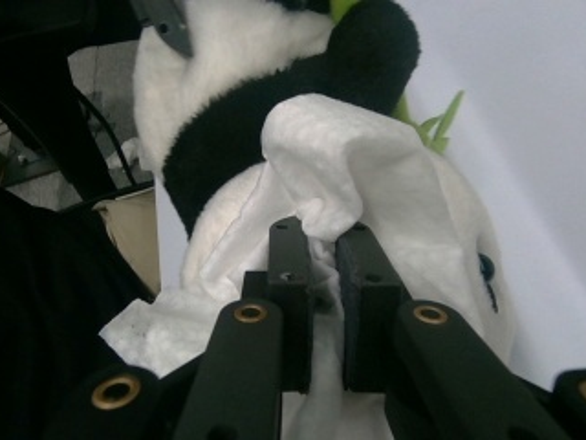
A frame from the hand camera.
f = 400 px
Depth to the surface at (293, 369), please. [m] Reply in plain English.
The range from the camera to the surface at (293, 369) is 0.079 m.
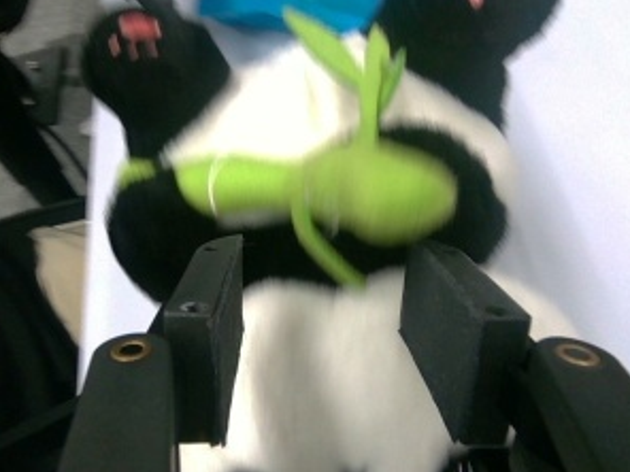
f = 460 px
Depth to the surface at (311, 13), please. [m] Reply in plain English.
The range from the camera to the surface at (311, 13) is 0.281 m.
